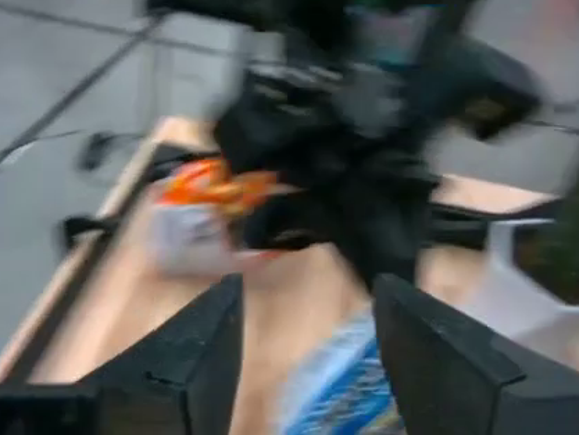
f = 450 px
From the viewpoint of this shot, is the spot at (182, 79) under 1.7 m away? Reply YES or NO.
Answer:
NO.
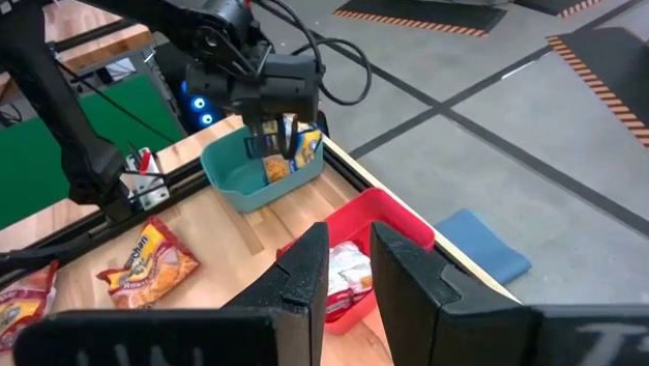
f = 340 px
From the viewpoint of this shot, is the spot at (174, 53) under 3 m away? Reply YES or NO.
Answer:
YES.
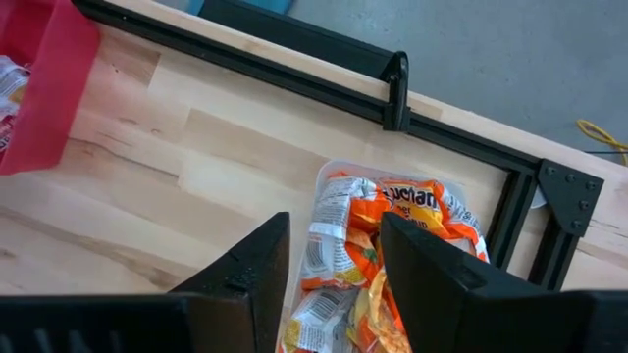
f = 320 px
From the viewpoint of this shot, is the spot at (548, 234) under 0.52 m away? Reply YES or NO.
Answer:
YES.
